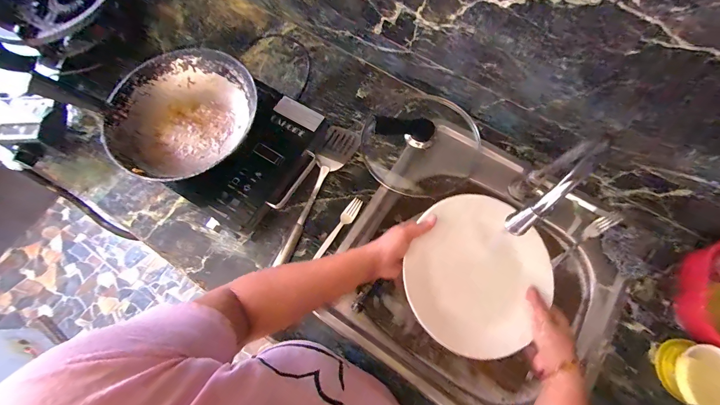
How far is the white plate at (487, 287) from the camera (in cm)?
52.3
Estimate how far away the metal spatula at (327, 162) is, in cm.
61.8
